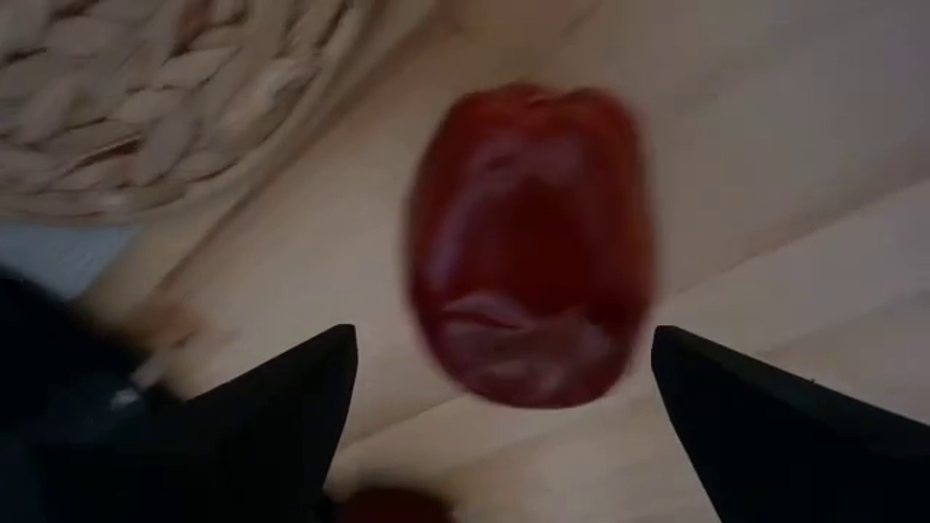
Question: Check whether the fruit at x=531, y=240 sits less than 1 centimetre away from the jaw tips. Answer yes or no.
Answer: no

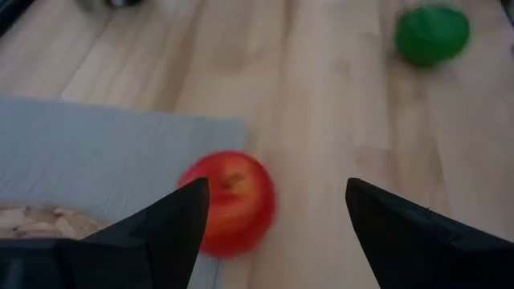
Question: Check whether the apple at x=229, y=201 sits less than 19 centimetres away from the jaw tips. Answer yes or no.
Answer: yes

